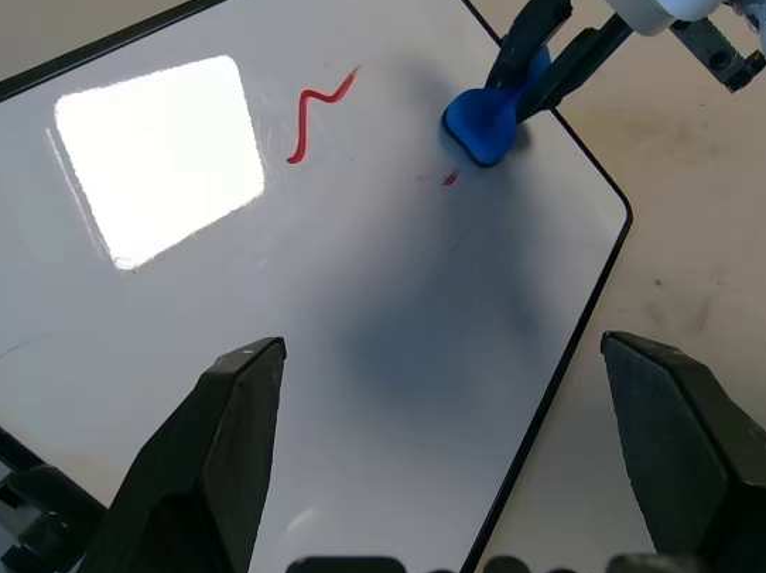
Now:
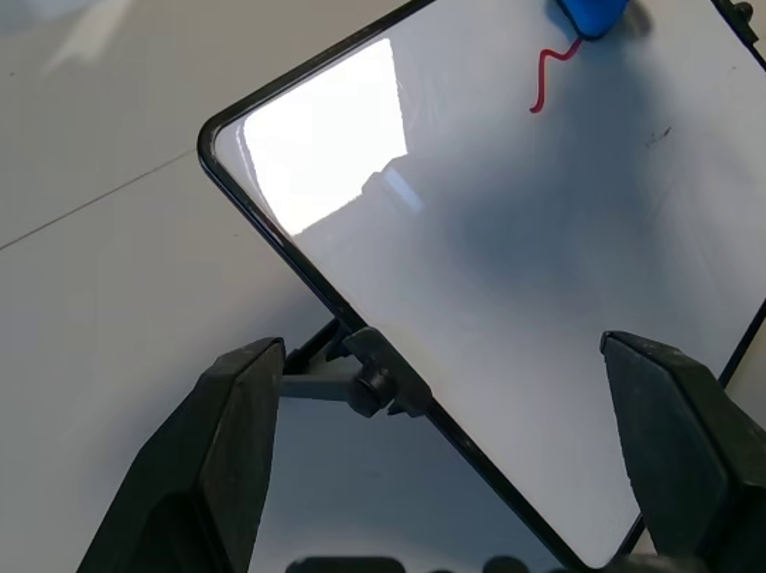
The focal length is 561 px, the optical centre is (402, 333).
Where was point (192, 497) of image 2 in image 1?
on the gripper
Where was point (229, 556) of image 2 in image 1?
on the gripper
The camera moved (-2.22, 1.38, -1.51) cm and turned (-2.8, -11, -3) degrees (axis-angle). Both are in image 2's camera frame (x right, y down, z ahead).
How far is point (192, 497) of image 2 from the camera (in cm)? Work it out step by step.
Match in image 1: it moves with the camera, so can't triangulate
Depth by eye ≈ 7.4 cm
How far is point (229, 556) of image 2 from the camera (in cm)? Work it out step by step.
Match in image 1: it moves with the camera, so can't triangulate
Depth by eye ≈ 8.3 cm
